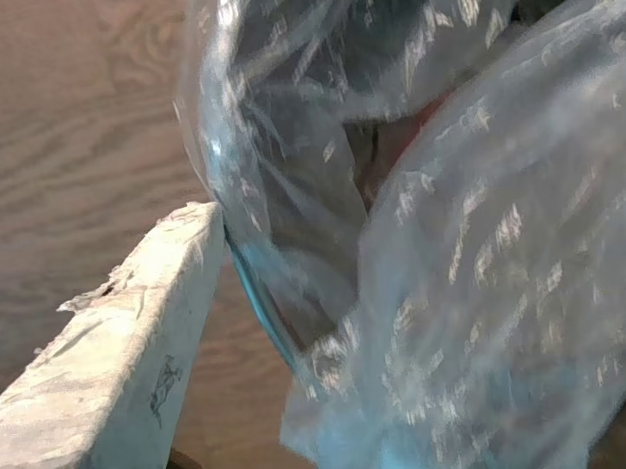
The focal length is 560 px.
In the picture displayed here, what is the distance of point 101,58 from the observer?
0.466 m

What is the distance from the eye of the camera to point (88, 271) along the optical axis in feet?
1.666

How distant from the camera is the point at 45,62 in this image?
477 mm

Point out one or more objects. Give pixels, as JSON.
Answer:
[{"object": "trash bag", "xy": [525, 224]}]

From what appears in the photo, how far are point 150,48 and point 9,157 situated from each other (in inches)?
6.19

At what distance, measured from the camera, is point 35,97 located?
486 mm

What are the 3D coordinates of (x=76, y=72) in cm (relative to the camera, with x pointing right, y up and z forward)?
(-18.4, 12.8, 47.3)

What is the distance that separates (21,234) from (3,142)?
0.258 feet

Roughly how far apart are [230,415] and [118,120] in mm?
267

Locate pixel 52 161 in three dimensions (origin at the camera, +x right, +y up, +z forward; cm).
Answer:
(-21.1, 6.0, 49.4)

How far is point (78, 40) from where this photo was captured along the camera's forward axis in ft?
1.533

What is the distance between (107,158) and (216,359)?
0.190 metres

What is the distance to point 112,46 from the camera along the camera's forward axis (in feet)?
1.515

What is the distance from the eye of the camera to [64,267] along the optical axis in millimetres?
513

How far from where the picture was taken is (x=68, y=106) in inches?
18.91
